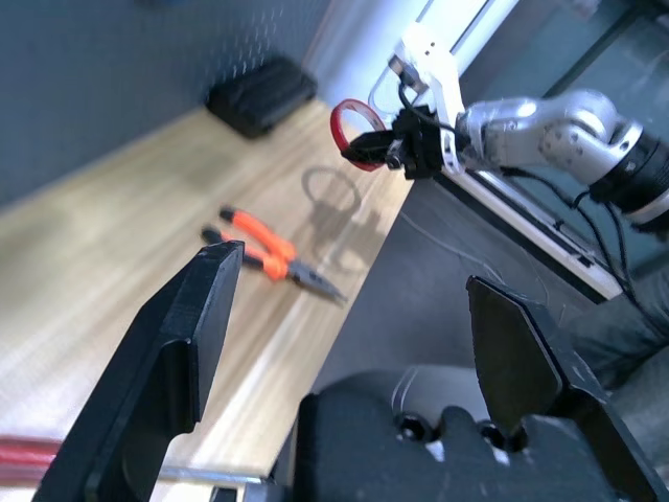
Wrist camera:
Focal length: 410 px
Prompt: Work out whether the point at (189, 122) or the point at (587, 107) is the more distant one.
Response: point at (189, 122)

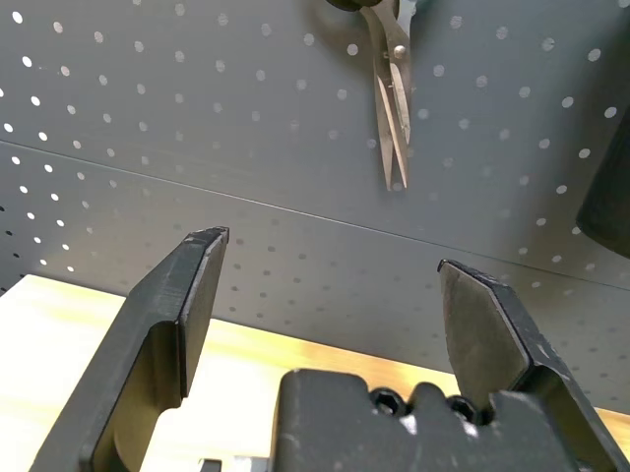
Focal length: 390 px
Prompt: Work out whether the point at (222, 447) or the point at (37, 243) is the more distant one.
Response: point at (37, 243)

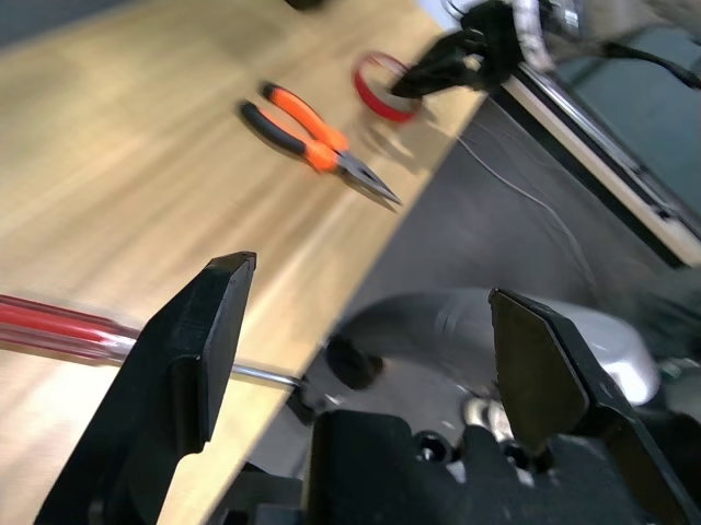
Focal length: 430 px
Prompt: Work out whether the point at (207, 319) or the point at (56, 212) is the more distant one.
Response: point at (56, 212)

